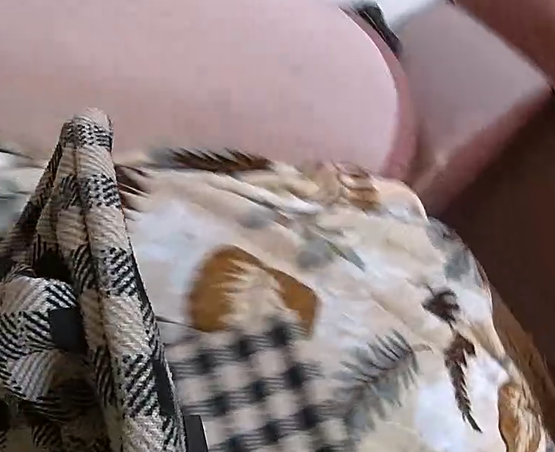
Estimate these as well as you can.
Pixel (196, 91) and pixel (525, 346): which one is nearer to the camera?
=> pixel (196, 91)
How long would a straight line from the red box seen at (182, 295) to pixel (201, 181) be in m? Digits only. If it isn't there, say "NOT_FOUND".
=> NOT_FOUND
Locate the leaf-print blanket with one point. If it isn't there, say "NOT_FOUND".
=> (345, 290)
